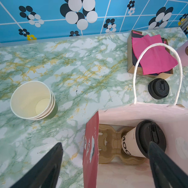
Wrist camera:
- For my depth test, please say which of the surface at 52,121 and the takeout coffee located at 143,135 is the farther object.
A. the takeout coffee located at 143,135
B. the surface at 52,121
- B. the surface at 52,121
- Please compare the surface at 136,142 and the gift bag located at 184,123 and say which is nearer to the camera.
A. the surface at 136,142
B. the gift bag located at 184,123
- B. the gift bag located at 184,123
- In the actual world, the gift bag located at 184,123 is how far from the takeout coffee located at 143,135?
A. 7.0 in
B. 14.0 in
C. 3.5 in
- C. 3.5 in
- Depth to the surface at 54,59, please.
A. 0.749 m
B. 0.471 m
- B. 0.471 m
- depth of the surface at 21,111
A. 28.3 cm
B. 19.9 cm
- A. 28.3 cm
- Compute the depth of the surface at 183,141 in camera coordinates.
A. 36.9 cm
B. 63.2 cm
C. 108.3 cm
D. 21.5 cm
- D. 21.5 cm
